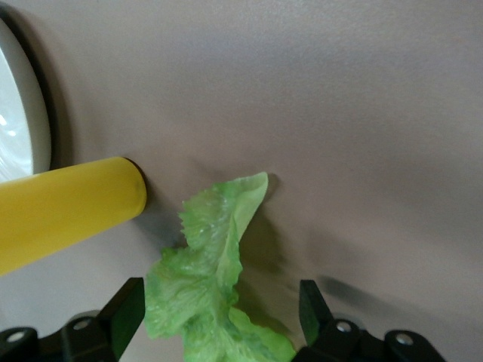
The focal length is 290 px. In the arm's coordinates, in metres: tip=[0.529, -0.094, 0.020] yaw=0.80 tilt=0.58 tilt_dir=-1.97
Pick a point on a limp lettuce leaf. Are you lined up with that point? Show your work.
Limp lettuce leaf: at (192, 296)
Where the gripper would land: (224, 288)
Offset right in the image ≈ -0.024 m
Offset up in the image ≈ -0.015 m
Image right, in the arm's axes = (cos(yaw), sin(yaw)) = (cos(0.80), sin(0.80)) = (0.697, 0.717)
Image up, in the arm's axes = (-sin(yaw), cos(yaw)) = (-0.717, 0.697)
Move = offset right × image right + offset up × image up = -0.024 × (0.697, 0.717) + (-0.015) × (-0.717, 0.697) = (-0.006, -0.028) m
New position = tip + move = (0.529, -0.094) + (-0.006, -0.028) = (0.523, -0.122) m
Length of the move = √((-0.006)² + (-0.028)²) = 0.029 m
Lined up (within 0.02 m)? 0.029 ≥ 0.02, so no
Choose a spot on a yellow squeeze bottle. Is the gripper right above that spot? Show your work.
Yellow squeeze bottle: at (54, 209)
Where the gripper would land: (224, 288)
Offset right in the image ≈ -0.086 m
Offset up in the image ≈ 0.044 m
Image right, in the arm's axes = (cos(yaw), sin(yaw)) = (cos(0.80), sin(0.80)) = (0.697, 0.717)
Image up, in the arm's axes = (-sin(yaw), cos(yaw)) = (-0.717, 0.697)
Move = offset right × image right + offset up × image up = -0.086 × (0.697, 0.717) + 0.044 × (-0.717, 0.697) = (-0.091, -0.031) m
New position = tip + move = (0.529, -0.094) + (-0.091, -0.031) = (0.438, -0.125) m
Length of the move = √((-0.091)² + (-0.031)²) = 0.096 m
Lined up (within 0.02 m)? 0.096 ≥ 0.02, so no
